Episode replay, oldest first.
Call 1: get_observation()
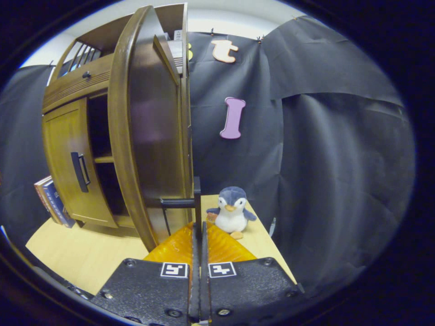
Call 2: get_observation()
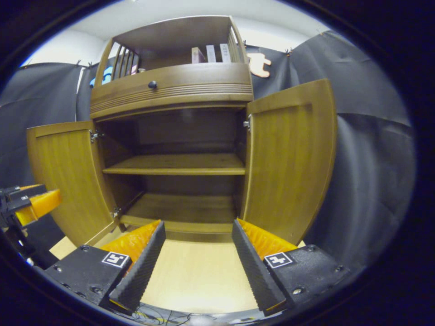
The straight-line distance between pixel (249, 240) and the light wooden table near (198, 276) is 48 centimetres.
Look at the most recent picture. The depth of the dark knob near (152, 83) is 33 centimetres.
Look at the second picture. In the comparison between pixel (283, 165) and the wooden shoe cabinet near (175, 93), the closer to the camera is pixel (283, 165).
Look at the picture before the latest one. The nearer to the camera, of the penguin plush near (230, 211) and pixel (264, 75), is the penguin plush near (230, 211).
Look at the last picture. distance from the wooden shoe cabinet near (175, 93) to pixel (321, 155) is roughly 39 centimetres
